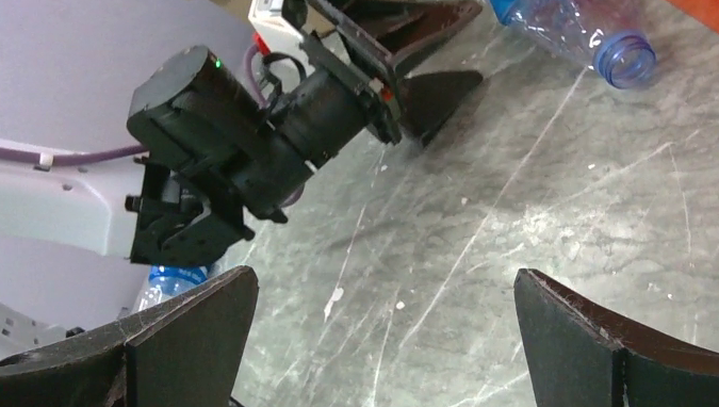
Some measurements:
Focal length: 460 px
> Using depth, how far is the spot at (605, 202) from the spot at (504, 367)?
Somewhere around 0.118 metres.
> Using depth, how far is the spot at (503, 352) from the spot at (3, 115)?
Somewhere around 0.767 metres.
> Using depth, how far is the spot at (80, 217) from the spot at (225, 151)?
Somewhere around 0.104 metres.
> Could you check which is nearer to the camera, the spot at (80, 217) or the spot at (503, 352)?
The spot at (503, 352) is in front.
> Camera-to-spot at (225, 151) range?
About 0.319 metres.
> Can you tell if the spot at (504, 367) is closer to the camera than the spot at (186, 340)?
No.
